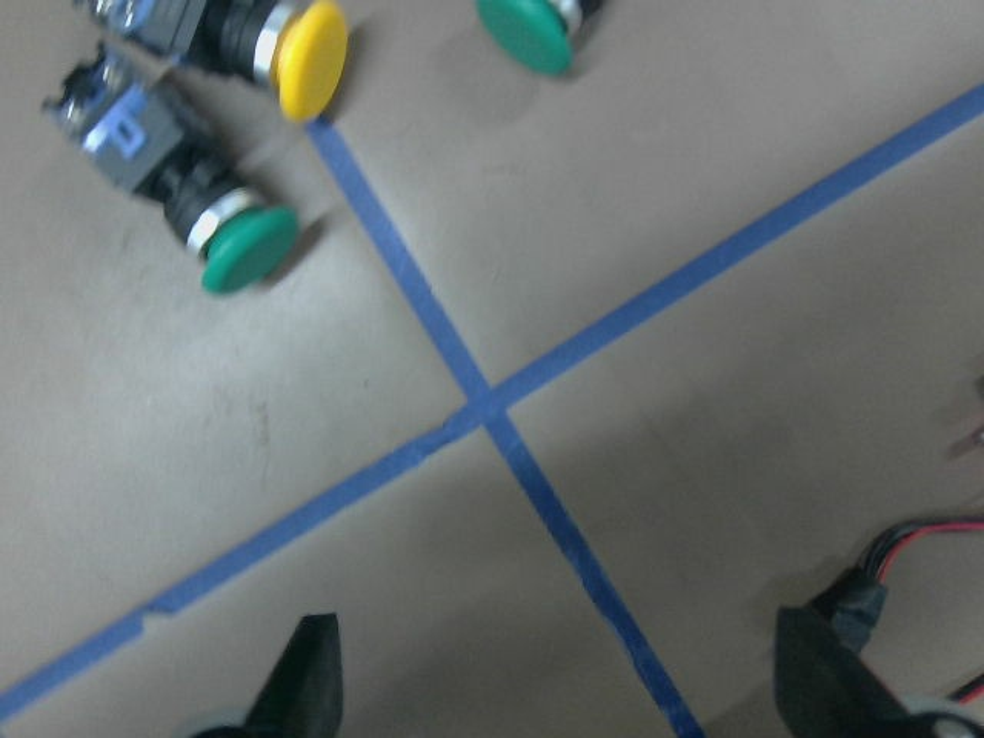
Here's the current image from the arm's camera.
In which lateral direction, left or right, does the green-capped button at pixel [254, 242] sit relative to the gripper?
Left.
For alignment with the yellow-capped button at pixel [312, 46], how should the TCP move sideways and vertically in the tool frame, in cm? Roughly is fine.
7 centimeters to the left, 15 centimeters up.
Distance from the jaw tips to the green-capped button at pixel [254, 242] along the approach axis, in cm? Roughly is fine.
8 centimeters.
